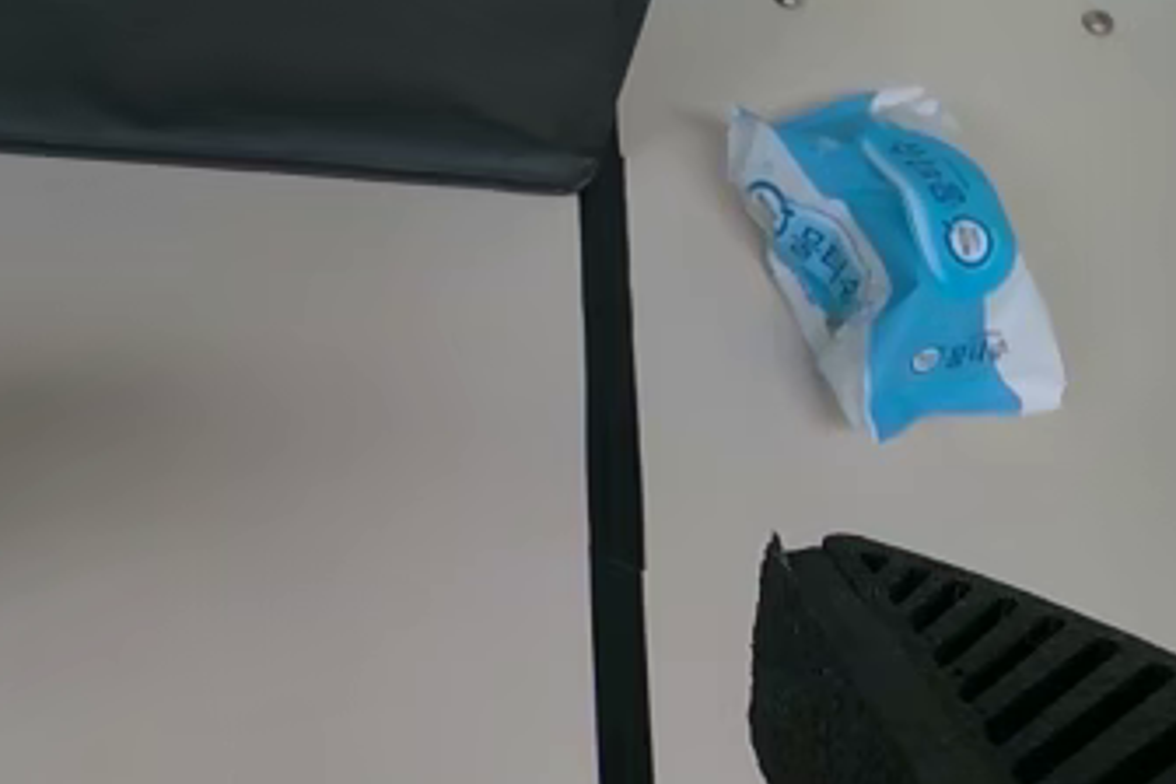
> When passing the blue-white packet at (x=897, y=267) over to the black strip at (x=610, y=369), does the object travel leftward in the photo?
yes
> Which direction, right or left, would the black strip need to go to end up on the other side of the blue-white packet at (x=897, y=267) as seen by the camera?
right
